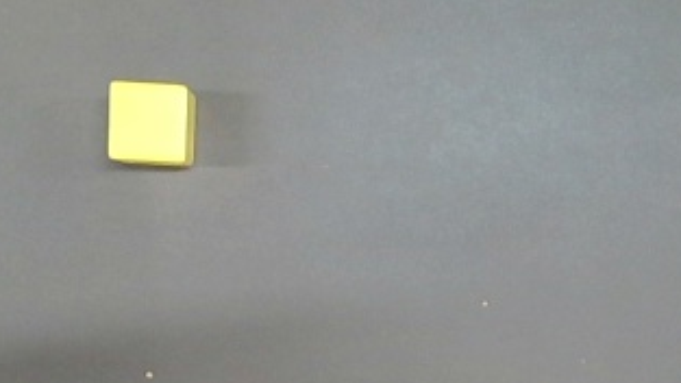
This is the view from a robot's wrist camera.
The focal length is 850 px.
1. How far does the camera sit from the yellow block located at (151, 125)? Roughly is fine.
54 cm
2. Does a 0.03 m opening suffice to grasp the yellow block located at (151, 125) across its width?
nope
